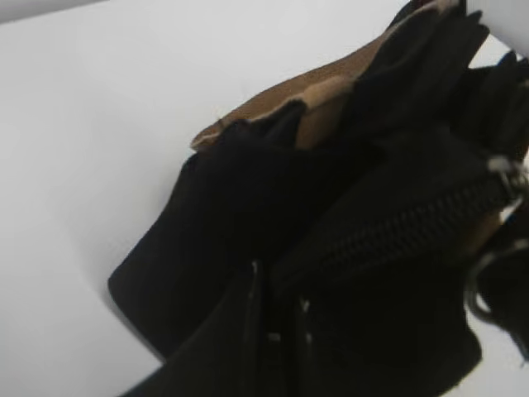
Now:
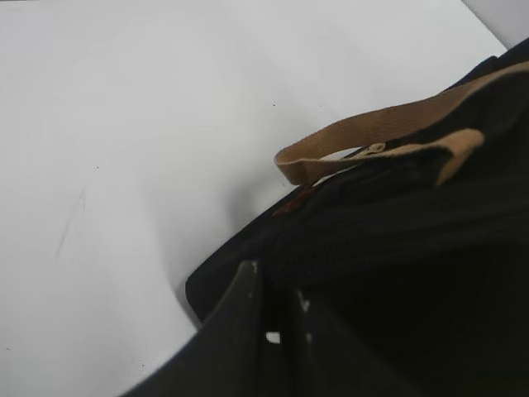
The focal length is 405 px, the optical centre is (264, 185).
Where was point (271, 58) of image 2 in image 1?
[169, 52]
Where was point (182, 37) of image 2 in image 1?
[64, 50]
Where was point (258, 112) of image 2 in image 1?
[162, 112]
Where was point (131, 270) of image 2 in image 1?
[36, 315]
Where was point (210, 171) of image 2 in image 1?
[115, 187]
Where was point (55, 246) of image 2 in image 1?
out of view
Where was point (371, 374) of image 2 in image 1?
on the gripper
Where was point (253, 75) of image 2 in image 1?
[151, 74]
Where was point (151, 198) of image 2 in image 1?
[50, 231]
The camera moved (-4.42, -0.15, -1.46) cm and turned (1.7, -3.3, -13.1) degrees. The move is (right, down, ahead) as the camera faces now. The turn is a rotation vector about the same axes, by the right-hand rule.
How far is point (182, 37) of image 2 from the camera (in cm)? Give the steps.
Match in image 1: (64, 50)
Lens distortion: small
Corrected for the turn = (64, 50) rotated by (-1.7, 3.3, 13.1) degrees = (127, 29)
Parallax in x = 127 − 182 = -55 px
Pixels from centre = 127 − 264 = -137 px
Depth = (focal length × move right − pixels from centre × move ahead) ÷ parallax = (405 × (-4.42) − (-137) × (-1.46)) ÷ (-55) = (-1790.1 − 200.02) ÷ (-55) = -1990.12 ÷ (-55) = 36.2 cm
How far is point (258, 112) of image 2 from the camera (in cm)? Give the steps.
Match in image 1: (162, 112)
Lens distortion: small
Corrected for the turn = (162, 112) rotated by (-1.7, 3.3, 13.1) degrees = (204, 107)
Parallax in x = 204 − 258 = -54 px
Pixels from centre = 204 − 264 = -60 px
Depth = (focal length × move right − pixels from centre × move ahead) ÷ parallax = (405 × (-4.42) − (-60) × (-1.46)) ÷ (-54) = (-1790.1 − 87.6) ÷ (-54) = -1877.7 ÷ (-54) = 34.8 cm
